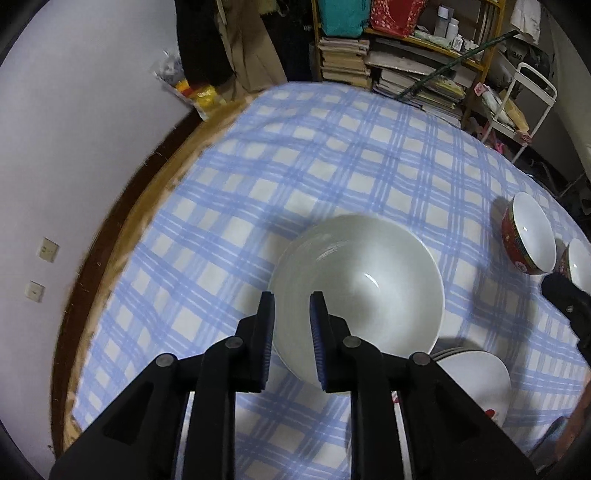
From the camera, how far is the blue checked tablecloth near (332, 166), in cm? roughly 27.0 cm
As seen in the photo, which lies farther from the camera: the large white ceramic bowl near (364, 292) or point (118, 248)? point (118, 248)
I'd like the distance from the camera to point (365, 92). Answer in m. roughly 0.353 m
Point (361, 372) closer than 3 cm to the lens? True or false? false
